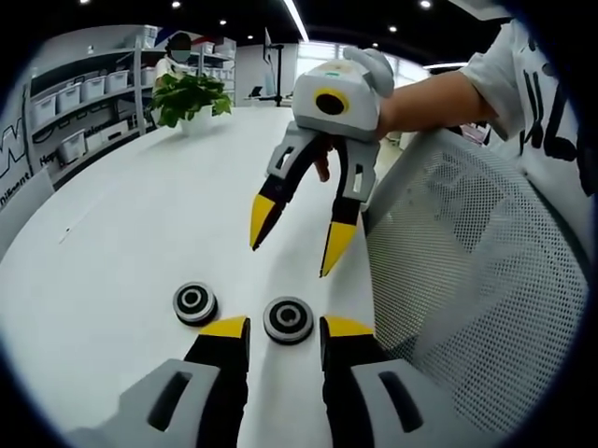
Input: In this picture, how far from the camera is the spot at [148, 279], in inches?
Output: 7.1 in
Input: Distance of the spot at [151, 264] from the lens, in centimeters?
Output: 19.9 cm
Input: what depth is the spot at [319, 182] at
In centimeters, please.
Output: 38.3 cm
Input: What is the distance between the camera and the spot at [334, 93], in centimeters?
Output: 11.9 cm
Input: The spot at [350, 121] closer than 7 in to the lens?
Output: yes
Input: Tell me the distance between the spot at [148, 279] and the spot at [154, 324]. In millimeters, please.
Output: 62 mm
